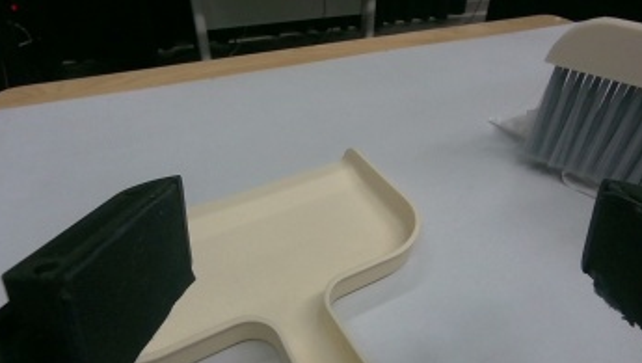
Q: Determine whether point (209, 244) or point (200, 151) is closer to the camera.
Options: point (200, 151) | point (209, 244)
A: point (209, 244)
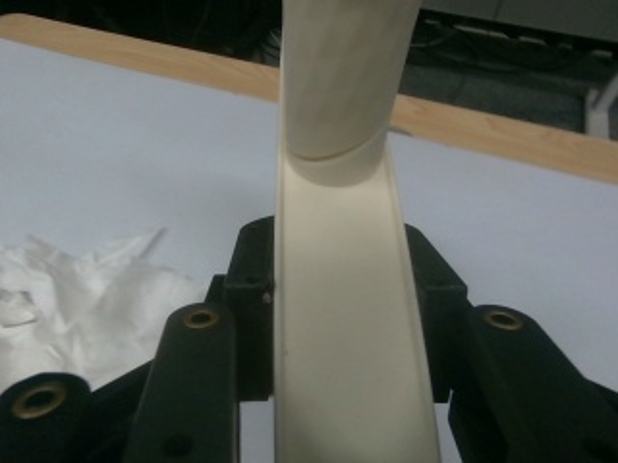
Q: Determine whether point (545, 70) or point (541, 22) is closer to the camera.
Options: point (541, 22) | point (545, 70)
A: point (541, 22)
